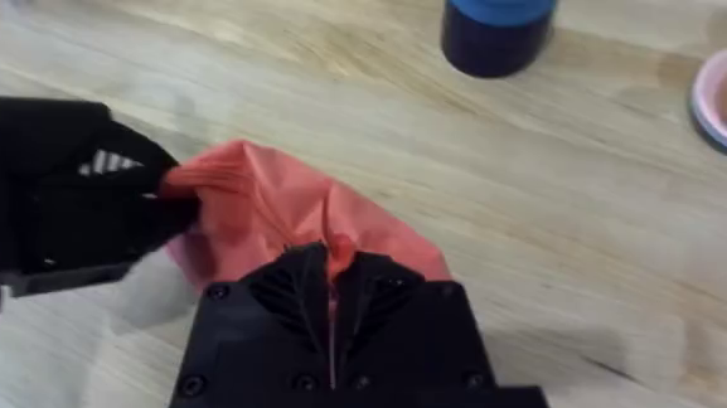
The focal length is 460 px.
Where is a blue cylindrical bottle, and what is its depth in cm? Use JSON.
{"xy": [495, 29], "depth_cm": 29.7}
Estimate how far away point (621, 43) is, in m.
0.338
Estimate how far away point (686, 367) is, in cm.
26.8
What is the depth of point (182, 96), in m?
0.380
